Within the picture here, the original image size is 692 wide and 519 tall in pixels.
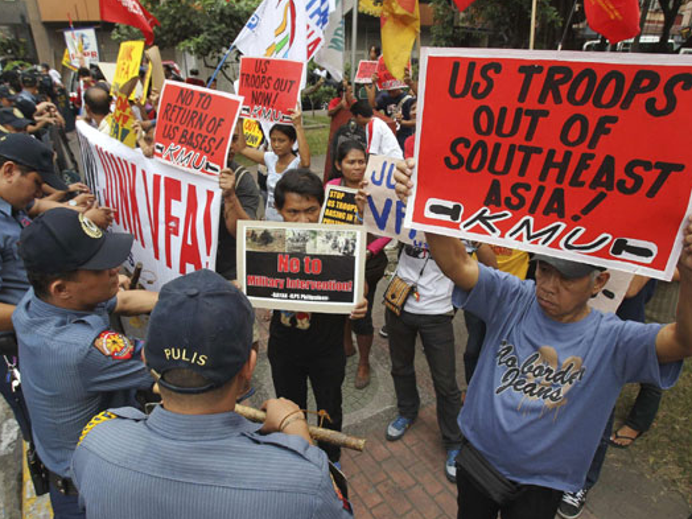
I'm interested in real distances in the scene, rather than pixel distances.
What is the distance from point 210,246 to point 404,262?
1372 mm

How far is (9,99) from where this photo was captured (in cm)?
872

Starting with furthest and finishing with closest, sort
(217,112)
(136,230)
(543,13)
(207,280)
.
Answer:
(543,13), (136,230), (217,112), (207,280)

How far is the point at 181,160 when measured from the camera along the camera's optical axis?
9.96 ft

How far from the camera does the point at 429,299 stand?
3.29 m

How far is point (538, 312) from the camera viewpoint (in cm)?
210

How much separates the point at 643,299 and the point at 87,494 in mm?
3273

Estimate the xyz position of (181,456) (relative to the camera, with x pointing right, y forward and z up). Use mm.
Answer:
(-413, 1148, -495)

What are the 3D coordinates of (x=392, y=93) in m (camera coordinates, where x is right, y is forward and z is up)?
(0.95, 9.42, 3.39)

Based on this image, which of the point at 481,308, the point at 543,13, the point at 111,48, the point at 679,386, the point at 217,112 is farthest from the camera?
the point at 111,48

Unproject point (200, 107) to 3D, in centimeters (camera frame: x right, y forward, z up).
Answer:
(-95, 298, 99)

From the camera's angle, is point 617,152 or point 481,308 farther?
point 481,308

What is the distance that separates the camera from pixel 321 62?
18.9ft

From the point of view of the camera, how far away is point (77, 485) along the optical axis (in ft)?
4.38

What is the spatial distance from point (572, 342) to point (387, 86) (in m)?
7.34

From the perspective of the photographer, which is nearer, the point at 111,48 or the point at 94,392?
the point at 94,392

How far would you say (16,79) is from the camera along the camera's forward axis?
11349 mm

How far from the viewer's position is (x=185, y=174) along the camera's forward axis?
306cm

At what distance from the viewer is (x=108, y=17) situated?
17.4 feet

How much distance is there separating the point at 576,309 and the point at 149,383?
1812 mm

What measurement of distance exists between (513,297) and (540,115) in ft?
2.98

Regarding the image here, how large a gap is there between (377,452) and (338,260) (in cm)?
183

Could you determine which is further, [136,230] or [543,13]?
[543,13]
